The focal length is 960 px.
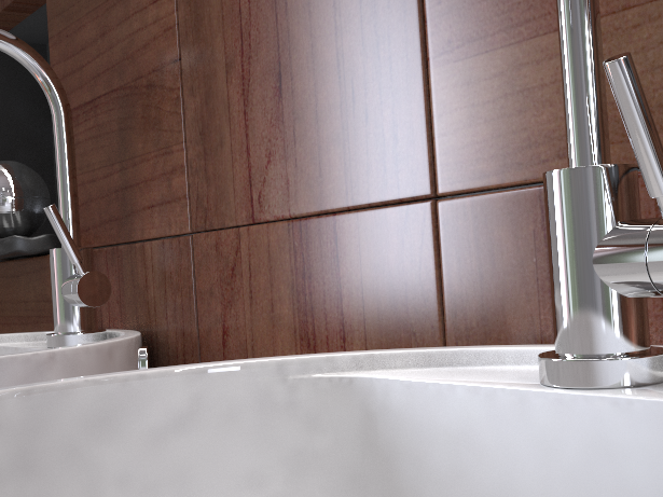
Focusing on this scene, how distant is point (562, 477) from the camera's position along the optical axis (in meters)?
0.41

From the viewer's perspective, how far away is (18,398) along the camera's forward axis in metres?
0.46

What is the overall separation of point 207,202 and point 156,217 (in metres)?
0.10

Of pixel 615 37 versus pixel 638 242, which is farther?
pixel 615 37

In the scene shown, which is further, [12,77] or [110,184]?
[12,77]

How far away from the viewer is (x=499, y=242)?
54cm

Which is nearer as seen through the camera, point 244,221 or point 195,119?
point 244,221

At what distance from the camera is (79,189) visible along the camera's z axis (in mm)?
1042

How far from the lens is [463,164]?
1.85ft

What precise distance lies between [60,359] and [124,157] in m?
0.28

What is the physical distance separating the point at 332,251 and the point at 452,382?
0.74ft

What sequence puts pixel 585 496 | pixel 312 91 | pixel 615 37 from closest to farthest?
pixel 585 496, pixel 615 37, pixel 312 91

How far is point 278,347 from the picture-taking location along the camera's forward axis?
2.40 ft

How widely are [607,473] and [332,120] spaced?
0.35 metres

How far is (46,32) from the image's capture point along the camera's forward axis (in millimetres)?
1361

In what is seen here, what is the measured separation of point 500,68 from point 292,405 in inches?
8.7

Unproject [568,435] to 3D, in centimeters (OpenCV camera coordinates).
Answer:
(10, 8, 40)

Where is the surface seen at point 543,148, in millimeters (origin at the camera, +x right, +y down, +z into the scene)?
(114, -54, 512)

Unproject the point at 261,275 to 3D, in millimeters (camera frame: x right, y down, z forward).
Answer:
(-55, 21, 748)

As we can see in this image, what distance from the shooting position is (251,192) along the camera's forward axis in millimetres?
754

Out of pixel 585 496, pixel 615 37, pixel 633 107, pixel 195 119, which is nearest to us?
pixel 633 107

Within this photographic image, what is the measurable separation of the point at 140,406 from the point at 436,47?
0.89 ft

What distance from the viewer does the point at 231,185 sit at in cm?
78
